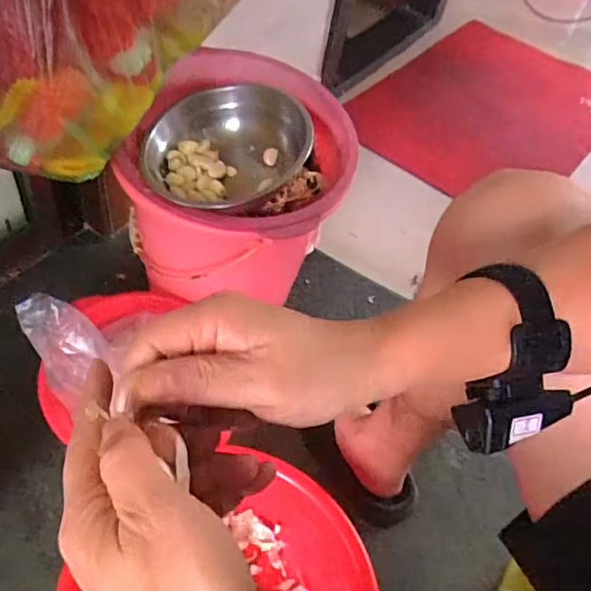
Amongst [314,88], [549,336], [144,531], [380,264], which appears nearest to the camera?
[144,531]

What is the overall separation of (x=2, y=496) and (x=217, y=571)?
25.54 inches

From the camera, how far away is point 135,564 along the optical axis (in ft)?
0.635

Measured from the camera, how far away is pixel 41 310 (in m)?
0.555

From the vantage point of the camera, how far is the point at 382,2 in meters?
2.127

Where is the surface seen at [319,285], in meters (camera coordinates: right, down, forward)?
(0.042, -0.020, 1.063)

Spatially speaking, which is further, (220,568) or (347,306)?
(347,306)

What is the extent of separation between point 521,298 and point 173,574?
0.785ft

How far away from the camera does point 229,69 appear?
0.828 metres

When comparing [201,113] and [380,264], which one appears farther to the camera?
[380,264]

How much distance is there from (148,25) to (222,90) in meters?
0.184

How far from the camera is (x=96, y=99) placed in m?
0.554

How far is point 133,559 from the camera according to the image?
0.194 metres

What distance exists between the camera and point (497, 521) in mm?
827

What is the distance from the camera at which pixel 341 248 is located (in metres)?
1.208

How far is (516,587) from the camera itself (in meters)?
0.740

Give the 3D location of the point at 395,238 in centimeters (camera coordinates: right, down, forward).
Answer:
(22.3, -13.3, 127.6)

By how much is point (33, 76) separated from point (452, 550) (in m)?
0.793

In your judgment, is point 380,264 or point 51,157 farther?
point 380,264

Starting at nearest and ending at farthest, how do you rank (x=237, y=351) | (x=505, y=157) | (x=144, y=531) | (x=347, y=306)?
(x=144, y=531), (x=237, y=351), (x=347, y=306), (x=505, y=157)

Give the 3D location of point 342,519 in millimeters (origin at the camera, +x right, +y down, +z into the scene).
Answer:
(56, 280, 691)

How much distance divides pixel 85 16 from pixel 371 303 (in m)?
0.738

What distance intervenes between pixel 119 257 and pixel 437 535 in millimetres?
724
